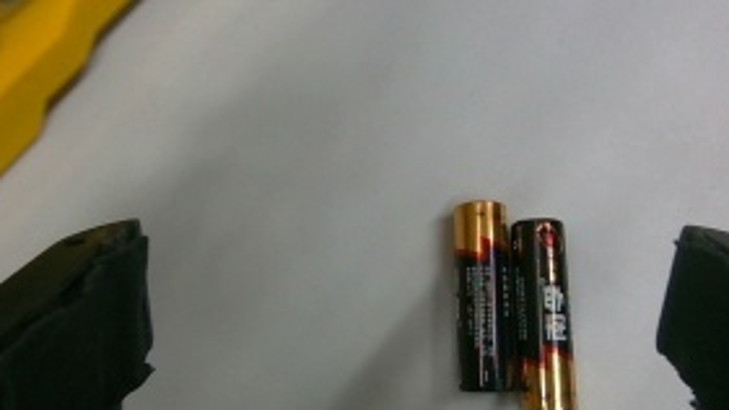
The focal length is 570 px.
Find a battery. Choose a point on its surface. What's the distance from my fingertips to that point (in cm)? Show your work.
Where the fingertips would meet: pixel (400, 266), depth: about 11.4 cm
Battery: pixel (540, 323), depth: about 14.0 cm
Forward = object depth - fingertip depth = 14.0 - 11.4 = 2.6 cm
Right of the fingertips: about 3.7 cm
Down from the fingertips: about 1.6 cm
Distance = sqrt(forward^2 + right^2 + down^2) = sqrt(2.6^2 + 3.7^2 + 1.6^2) = 4.8 cm
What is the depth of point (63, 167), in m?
0.168
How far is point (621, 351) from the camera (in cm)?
15.2
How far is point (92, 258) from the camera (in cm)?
8.0
